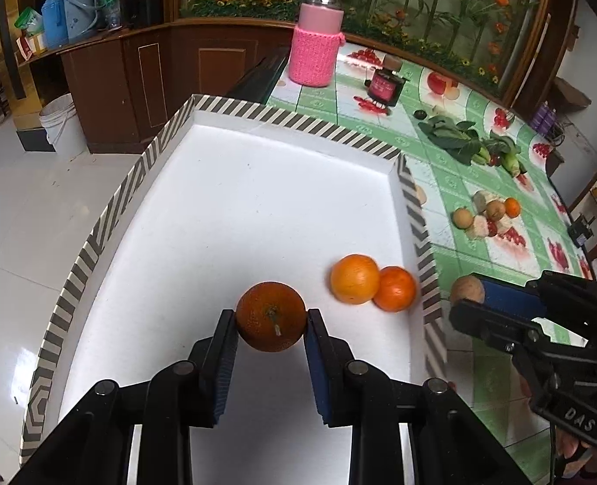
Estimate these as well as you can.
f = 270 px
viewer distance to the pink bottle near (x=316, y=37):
32.2 centimetres
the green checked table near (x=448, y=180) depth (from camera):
32.0 centimetres
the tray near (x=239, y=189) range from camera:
21.5 centimetres
